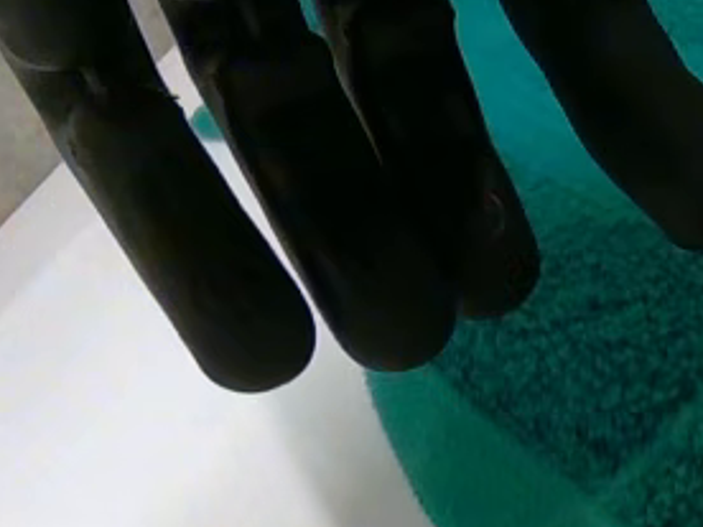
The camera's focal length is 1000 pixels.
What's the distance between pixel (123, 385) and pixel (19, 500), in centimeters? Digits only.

4.5

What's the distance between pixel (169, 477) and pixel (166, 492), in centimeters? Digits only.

0.5

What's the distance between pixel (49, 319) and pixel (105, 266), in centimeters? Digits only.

3.1

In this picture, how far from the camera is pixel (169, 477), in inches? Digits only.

9.5

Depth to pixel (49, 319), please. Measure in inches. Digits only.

15.5

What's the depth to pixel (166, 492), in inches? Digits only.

9.3

